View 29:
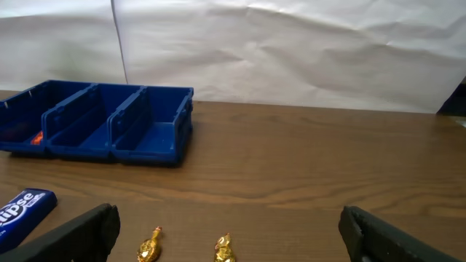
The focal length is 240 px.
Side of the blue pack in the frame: left.
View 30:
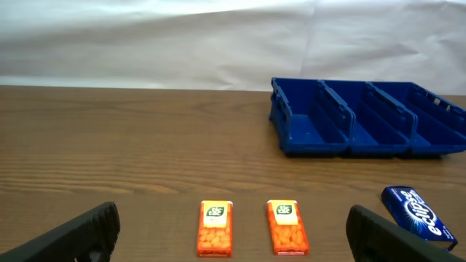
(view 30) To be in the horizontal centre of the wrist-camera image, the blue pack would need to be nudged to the left.
